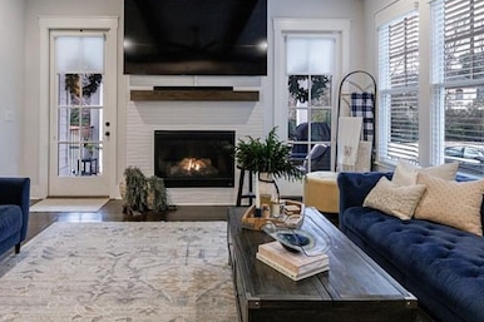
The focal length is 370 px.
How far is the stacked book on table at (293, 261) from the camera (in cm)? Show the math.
Endpoints: (256, 252), (328, 270)
True span ≈ 35.8 cm
Span in pixels = sqrt((328 - 256)^2 + (270 - 252)^2) = 74 px
Depth = focal length * true span / span in pixels = 370 * 35.8 / 74 = 179.0 cm
